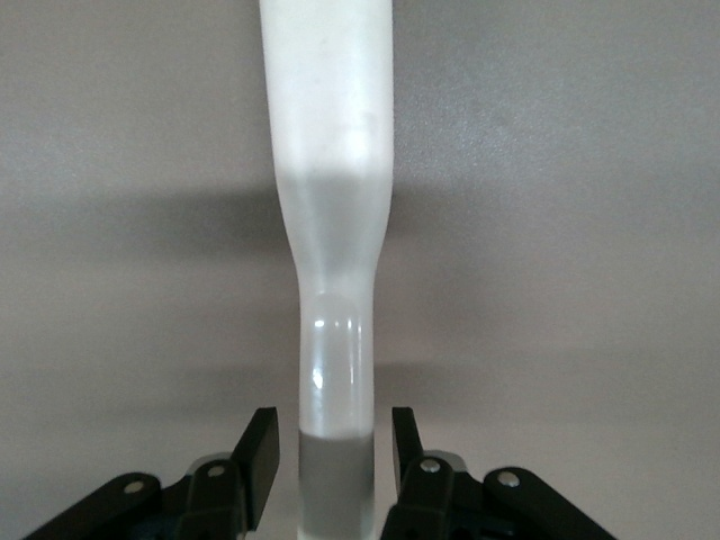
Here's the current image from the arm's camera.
What's the z-distance of the handle at 332,169 from the camera (centimetres)?
13.3 cm

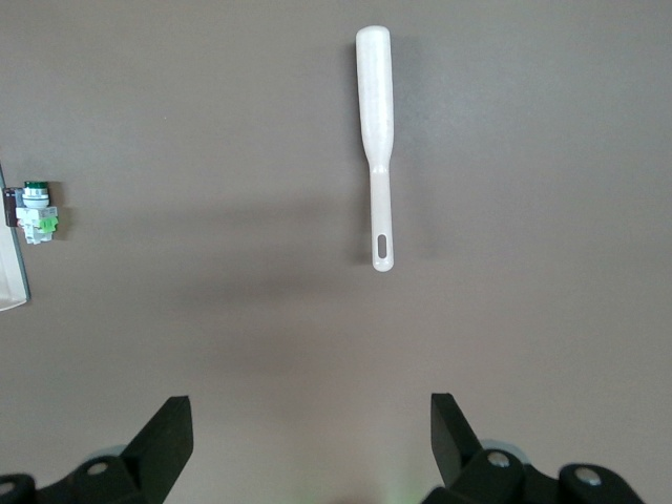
What's the z-distance of the brush at 377,127 from the camera (centimetres)?
47.4 cm

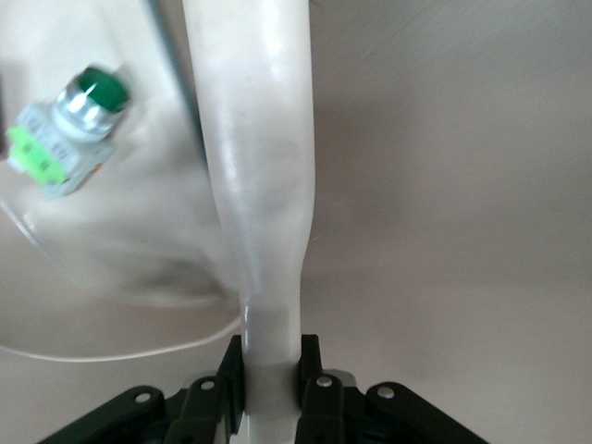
What's the z-distance of the point at 470,147 from the camera (centimetres)?
17.9 cm

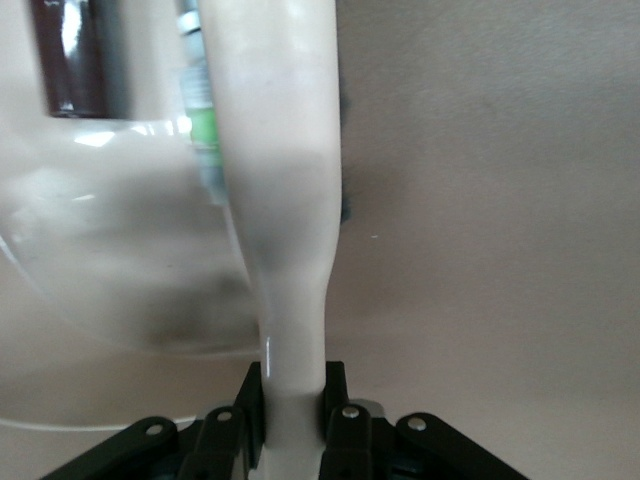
What's the z-distance of the point at 333,356 from the camera (centimetres)?
19.9 cm

